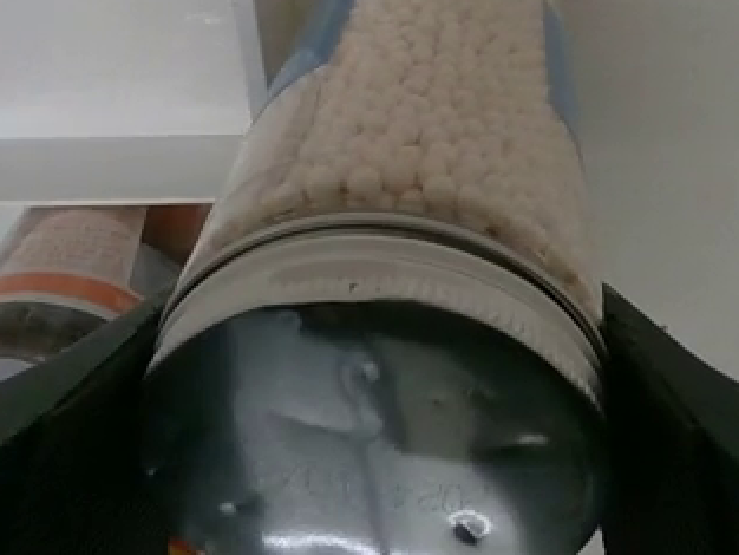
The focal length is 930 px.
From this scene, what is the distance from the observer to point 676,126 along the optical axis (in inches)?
9.59

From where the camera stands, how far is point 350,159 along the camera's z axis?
0.12 metres

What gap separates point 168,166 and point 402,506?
0.507 feet

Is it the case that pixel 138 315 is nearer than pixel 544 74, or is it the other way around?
pixel 138 315

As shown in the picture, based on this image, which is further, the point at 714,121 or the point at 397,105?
the point at 714,121

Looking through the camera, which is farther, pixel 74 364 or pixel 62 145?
pixel 62 145

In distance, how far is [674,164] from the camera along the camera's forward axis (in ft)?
0.82

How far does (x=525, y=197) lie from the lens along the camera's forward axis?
4.72 inches

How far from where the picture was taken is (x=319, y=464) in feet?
0.36

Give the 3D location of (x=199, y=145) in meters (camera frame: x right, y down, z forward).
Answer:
(-0.045, -0.036, 0.250)

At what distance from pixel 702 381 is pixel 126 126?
0.19m

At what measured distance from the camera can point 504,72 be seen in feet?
0.48

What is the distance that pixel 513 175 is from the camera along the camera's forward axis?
12.3 centimetres

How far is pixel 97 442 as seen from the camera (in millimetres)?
108

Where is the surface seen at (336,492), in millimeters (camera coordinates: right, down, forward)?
(-4, 25, 110)

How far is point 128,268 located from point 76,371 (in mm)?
119

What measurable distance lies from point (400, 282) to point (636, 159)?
0.17 m

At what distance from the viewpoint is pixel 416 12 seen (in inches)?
6.28

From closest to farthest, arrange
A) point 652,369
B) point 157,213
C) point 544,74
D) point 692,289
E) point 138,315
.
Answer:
point 652,369
point 138,315
point 544,74
point 157,213
point 692,289

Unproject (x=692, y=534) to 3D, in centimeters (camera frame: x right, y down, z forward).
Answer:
(2.9, 2.3, 8.3)

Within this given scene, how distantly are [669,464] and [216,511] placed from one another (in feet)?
0.18

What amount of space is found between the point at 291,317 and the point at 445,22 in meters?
0.08

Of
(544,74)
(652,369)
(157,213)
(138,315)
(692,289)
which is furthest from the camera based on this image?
(692,289)
